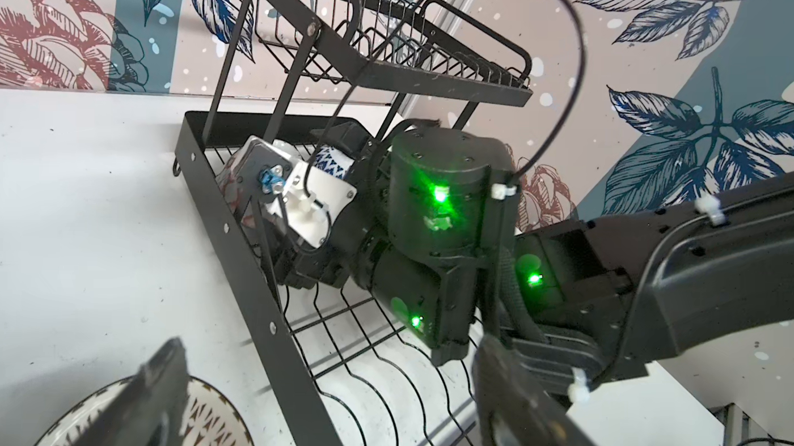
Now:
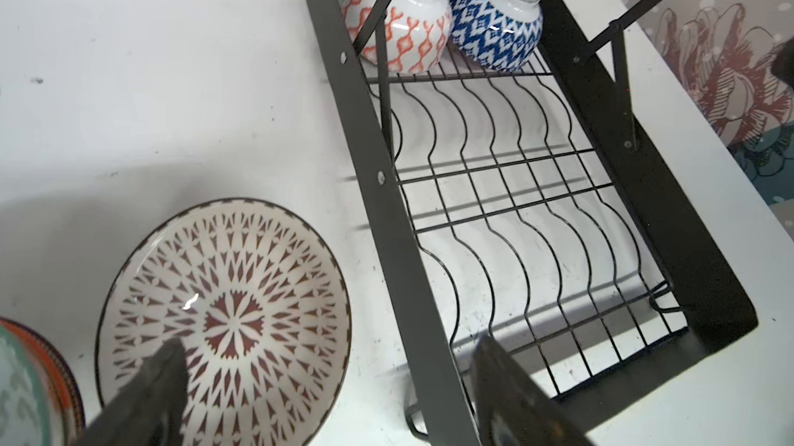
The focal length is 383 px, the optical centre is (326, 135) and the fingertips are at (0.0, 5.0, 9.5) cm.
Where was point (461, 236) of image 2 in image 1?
[356, 371]
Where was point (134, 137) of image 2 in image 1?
[4, 351]
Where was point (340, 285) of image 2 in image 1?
out of view
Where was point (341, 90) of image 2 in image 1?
[227, 258]
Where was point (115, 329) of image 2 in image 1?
out of view
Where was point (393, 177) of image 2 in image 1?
[285, 327]
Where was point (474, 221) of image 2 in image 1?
[364, 353]
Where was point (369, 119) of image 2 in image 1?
[256, 278]
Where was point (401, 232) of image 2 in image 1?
[300, 379]
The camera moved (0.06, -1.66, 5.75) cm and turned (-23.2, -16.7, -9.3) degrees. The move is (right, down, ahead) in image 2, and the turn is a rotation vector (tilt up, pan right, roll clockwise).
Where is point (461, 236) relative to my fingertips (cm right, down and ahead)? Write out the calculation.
In image 1: (356, 371)
Lens distortion: small, but non-square pixels can throw off triangulation
Depth ~ 30.7 cm
Right of the camera ~ 10.8 cm
Down from the camera ~ 7.6 cm
From the fingertips = (right, down, depth) - fingertips = (10.8, 7.6, 30.7) - (0.0, 5.0, 9.5) = (10.8, 2.6, 21.2) cm
If I closed now, would that point be between the fingertips? no
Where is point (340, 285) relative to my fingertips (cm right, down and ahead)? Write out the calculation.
In image 1: out of view, so can't triangulate
Depth ~ 19.3 cm
Right of the camera ~ 0.7 cm
Down from the camera ~ 7.1 cm
From the fingertips = (right, down, depth) - fingertips = (0.7, 7.1, 19.3) - (0.0, 5.0, 9.5) = (0.7, 2.1, 9.8) cm
If I closed now, would that point be between the fingertips? no
